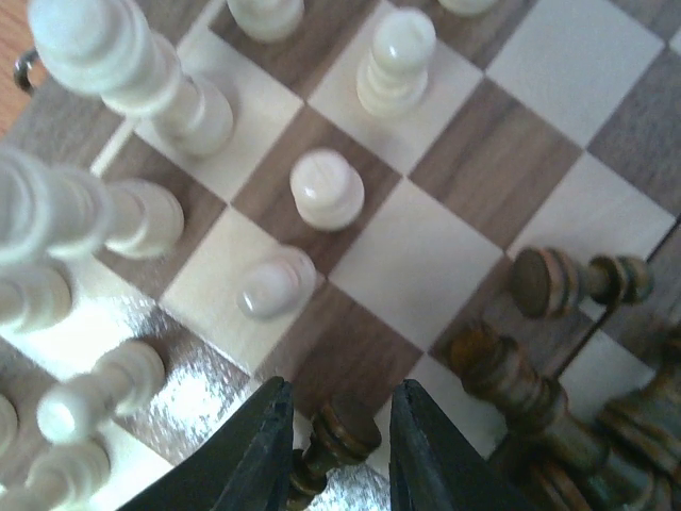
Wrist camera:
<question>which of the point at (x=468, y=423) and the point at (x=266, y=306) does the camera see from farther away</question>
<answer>the point at (x=468, y=423)</answer>
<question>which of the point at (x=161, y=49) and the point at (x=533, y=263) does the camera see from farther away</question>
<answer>the point at (x=533, y=263)</answer>
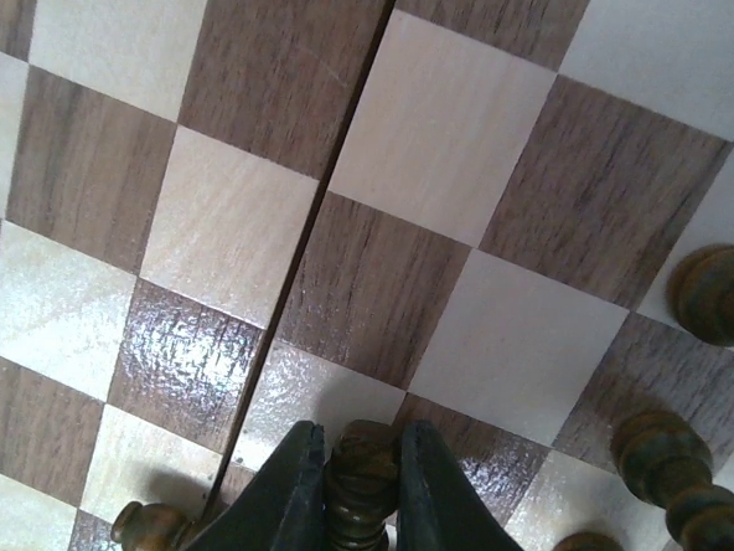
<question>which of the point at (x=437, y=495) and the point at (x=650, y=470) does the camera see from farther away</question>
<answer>the point at (x=650, y=470)</answer>
